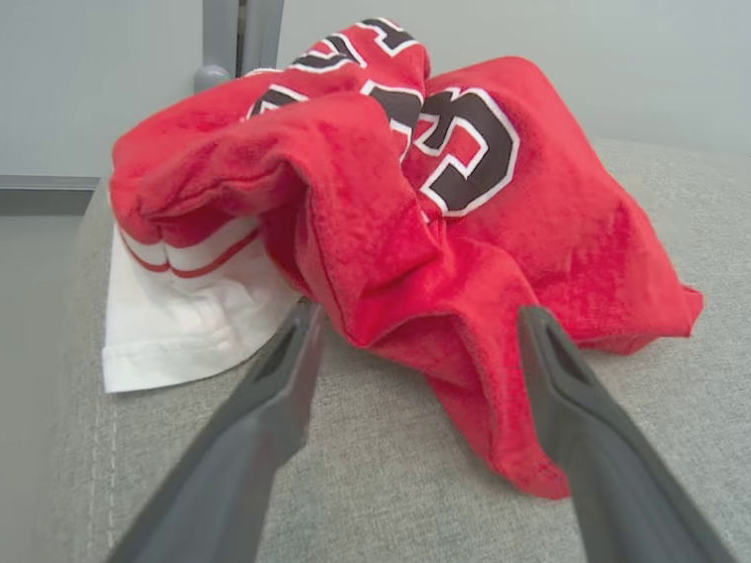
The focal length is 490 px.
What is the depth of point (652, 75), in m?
0.717
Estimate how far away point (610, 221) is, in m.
0.184
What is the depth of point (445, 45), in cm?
58.8
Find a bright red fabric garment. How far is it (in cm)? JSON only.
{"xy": [445, 212], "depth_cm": 17.1}
